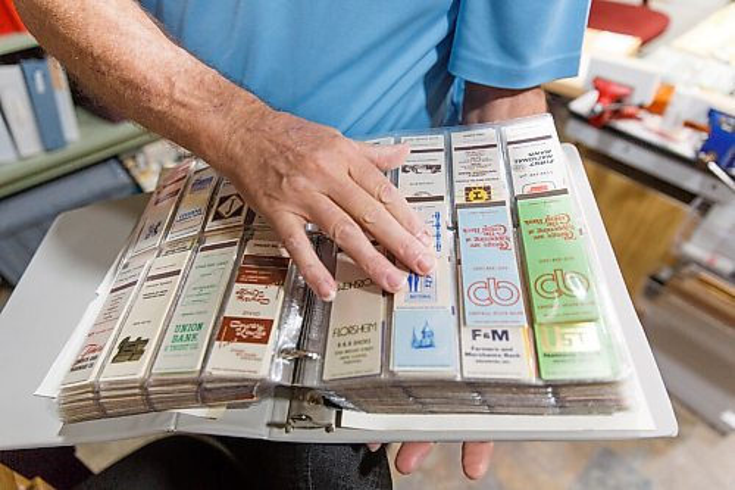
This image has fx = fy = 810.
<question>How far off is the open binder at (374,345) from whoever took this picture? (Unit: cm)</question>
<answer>58.9</answer>
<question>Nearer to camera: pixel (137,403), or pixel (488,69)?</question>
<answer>pixel (137,403)</answer>
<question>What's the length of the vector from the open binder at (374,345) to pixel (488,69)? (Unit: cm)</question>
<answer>31.0</answer>
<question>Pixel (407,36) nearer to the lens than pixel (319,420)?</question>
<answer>no</answer>
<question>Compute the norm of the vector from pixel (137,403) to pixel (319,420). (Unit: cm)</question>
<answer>13.9</answer>
